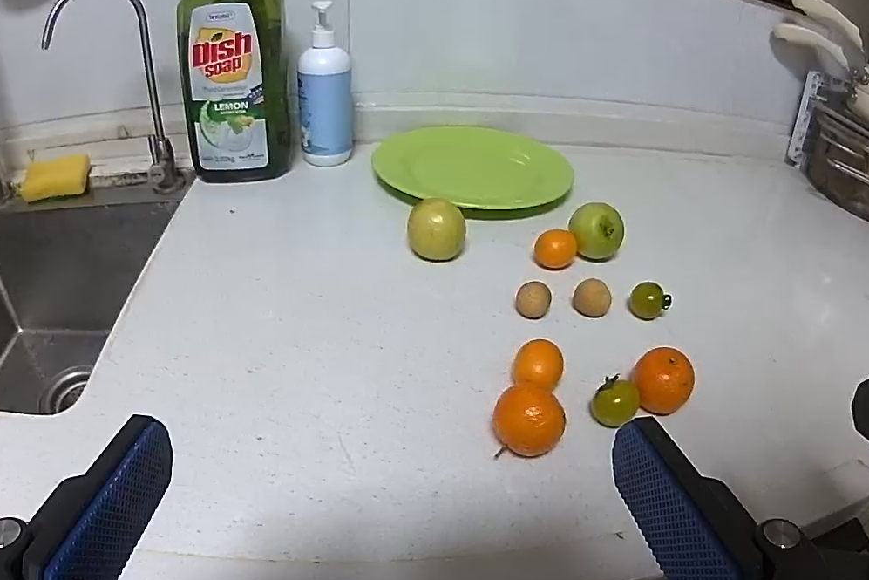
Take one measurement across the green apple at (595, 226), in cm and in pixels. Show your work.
Actual size ≈ 5.0 cm
Edge pixels: (586, 203), (609, 257)
Apparent size = √((609 − 586)² + (257 − 203)²) = 59 px
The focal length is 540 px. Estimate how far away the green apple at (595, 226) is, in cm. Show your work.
Depth = focal length × actual size ÷ apparent size = 540 × 5.0 ÷ 59 = 45.8 cm
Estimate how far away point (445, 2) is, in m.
0.596
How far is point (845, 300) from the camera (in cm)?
40.2
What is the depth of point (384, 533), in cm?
24.3
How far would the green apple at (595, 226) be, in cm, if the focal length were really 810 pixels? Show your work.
Depth = focal length × actual size ÷ apparent size = 810 × 5.0 ÷ 59 = 68.6 cm
